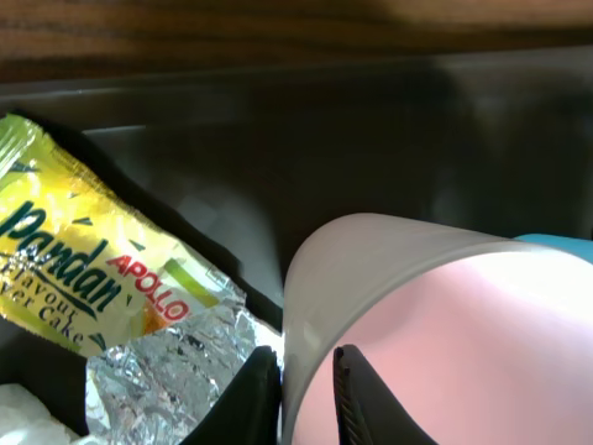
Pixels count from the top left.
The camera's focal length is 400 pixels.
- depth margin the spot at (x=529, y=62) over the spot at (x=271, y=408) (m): 0.076
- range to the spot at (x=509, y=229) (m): 0.162
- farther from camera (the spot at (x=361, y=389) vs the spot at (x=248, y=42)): spot at (x=248, y=42)
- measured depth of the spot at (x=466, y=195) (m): 0.157
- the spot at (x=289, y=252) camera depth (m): 0.151
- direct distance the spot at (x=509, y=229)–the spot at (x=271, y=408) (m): 0.132
